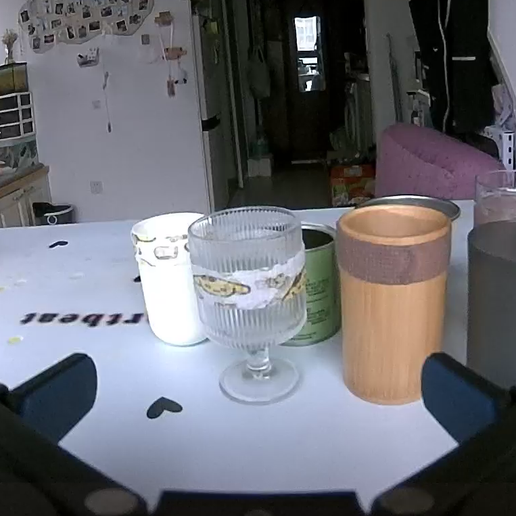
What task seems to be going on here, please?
Possibly reaching for a cup.
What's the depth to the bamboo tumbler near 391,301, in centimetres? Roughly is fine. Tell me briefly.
From the lens, the bamboo tumbler near 391,301 is about 28 cm away.
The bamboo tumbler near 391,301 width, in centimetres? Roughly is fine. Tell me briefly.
A gripper closing on the bamboo tumbler near 391,301 needs an opening of about 6 cm.
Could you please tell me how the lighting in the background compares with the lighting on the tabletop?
The background is dimmer.
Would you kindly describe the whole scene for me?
Several cups and containers, including a ribbed clear goblet, a wood-coloured tumbler, a white cup and a green can, stand together on a white table with dark heart shapes and lettering on it. Dark gripper fingers reach in from the lower left and right. Behind the table are a wall with photos on it, a pink padded seat and a dim passage leading to a door.
